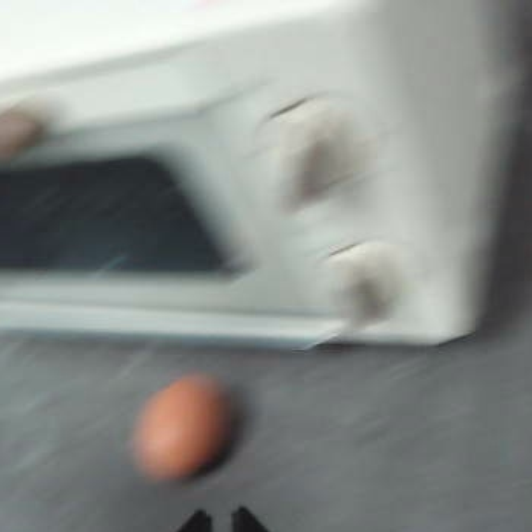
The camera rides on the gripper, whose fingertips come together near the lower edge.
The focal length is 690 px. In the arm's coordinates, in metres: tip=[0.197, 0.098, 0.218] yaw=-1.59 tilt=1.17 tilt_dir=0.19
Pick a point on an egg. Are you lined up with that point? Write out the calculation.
Egg: at (179, 430)
Going straight down, the gripper lands: below the image
Error right in the image ≈ -0.093 m
Error up in the image ≈ 0.156 m
Image right, in the arm's axes = (cos(yaw), sin(yaw)) = (cos(-1.59), sin(-1.59)) = (-0.019, -1.000)
Image up, in the arm's axes = (-sin(yaw), cos(yaw)) = (1.000, -0.019)
Move = error right × image right + error up × image up = -0.093 × (-0.019, -1.000) + 0.156 × (1.000, -0.019) = (0.158, 0.090) m
Goal = tip + move = (0.197, 0.098) + (0.158, 0.090) = (0.355, 0.188) m
Length of the move = √(0.158² + 0.090²) = 0.182 m
Lined up (within 0.02 m)? 0.182 ≥ 0.02, so no
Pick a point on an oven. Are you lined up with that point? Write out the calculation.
Oven: at (404, 228)
Going straight down, the gripper lands: below the image
Error right in the image ≈ 0.043 m
Error up in the image ≈ 0.172 m
Image right, in the arm's axes = (cos(yaw), sin(yaw)) = (cos(-1.59), sin(-1.59)) = (-0.019, -1.000)
Image up, in the arm's axes = (-sin(yaw), cos(yaw)) = (1.000, -0.019)
Move = error right × image right + error up × image up = 0.043 × (-0.019, -1.000) + 0.172 × (1.000, -0.019) = (0.171, -0.046) m
Goal = tip + move = (0.197, 0.098) + (0.171, -0.046) = (0.368, 0.052) m
Length of the move = √(0.171² + (-0.046)²) = 0.177 m
Lined up (within 0.02 m)? 0.177 ≥ 0.02, so no
